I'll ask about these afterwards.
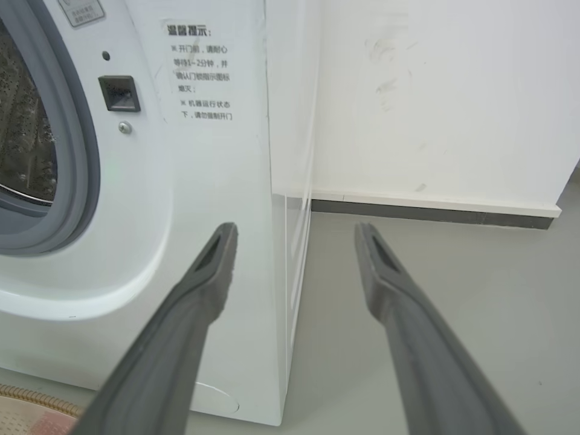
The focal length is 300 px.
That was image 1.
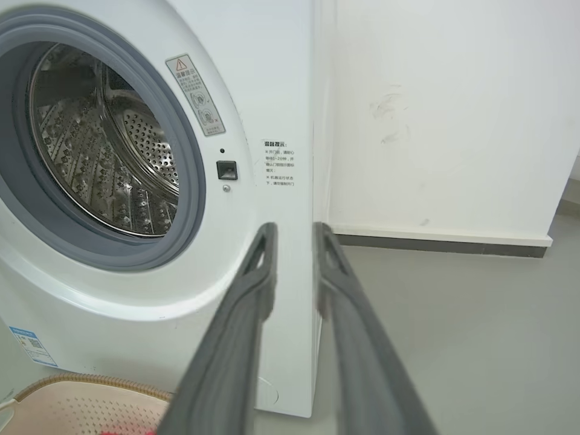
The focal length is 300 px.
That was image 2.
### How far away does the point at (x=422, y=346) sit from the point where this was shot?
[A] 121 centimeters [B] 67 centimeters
[B]

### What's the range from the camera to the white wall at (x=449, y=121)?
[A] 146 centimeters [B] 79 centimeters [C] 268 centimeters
[B]

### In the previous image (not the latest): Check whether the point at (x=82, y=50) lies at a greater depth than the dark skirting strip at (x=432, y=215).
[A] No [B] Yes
[A]

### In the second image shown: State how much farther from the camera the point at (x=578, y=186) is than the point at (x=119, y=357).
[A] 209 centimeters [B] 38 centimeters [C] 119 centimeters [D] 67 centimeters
[D]

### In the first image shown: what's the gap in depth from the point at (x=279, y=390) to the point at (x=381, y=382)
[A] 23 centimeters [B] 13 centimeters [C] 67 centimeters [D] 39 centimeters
[B]

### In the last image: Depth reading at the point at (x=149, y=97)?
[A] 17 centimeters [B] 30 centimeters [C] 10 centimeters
[B]

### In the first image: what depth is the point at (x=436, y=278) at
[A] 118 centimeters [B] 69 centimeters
[B]

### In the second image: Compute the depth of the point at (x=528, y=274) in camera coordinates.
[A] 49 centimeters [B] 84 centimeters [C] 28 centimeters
[B]

